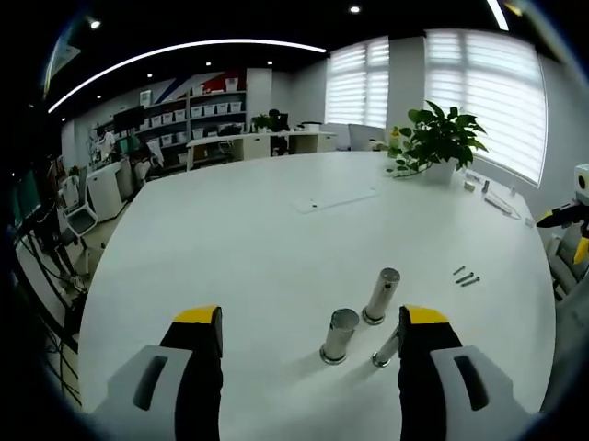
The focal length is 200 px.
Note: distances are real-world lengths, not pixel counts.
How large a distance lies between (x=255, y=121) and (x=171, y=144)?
253.8 centimetres

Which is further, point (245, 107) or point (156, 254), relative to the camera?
point (245, 107)

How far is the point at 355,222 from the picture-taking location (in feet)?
1.200

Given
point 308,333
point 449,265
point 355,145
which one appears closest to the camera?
point 308,333

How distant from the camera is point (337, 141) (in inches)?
136.69

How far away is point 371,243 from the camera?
307 millimetres

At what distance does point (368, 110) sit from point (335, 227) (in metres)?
3.287

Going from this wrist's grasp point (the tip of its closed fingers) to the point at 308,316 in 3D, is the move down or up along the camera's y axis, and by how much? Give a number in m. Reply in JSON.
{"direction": "down", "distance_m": 0.039}

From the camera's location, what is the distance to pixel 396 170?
80.1 cm

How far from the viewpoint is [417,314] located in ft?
0.292

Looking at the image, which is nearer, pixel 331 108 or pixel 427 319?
pixel 427 319

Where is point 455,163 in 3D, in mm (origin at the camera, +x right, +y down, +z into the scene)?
(616, -255, 610)

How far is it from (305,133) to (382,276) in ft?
10.177

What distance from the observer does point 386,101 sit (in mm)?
2362

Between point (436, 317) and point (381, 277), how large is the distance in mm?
75

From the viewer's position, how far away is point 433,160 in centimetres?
59.4

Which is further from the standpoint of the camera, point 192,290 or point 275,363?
point 192,290

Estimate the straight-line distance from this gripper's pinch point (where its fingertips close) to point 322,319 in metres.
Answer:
0.083

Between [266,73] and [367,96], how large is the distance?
3117 millimetres

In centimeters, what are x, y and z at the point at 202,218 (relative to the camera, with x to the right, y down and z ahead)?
(-21.6, -1.3, 36.6)

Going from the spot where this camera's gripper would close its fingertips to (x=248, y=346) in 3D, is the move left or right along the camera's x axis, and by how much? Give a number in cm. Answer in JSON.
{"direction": "left", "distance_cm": 5.8}

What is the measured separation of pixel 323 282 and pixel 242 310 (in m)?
0.103

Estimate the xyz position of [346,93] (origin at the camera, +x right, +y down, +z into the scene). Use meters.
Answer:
(0.768, -2.541, 3.111)

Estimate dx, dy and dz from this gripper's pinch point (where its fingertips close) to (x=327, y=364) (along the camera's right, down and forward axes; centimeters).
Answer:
(1.5, 6.7, 2.6)

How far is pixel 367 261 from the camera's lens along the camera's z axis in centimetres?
27.0

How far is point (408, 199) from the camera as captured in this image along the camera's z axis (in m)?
0.488

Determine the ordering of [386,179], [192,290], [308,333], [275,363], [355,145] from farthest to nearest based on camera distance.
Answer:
[355,145], [386,179], [192,290], [308,333], [275,363]
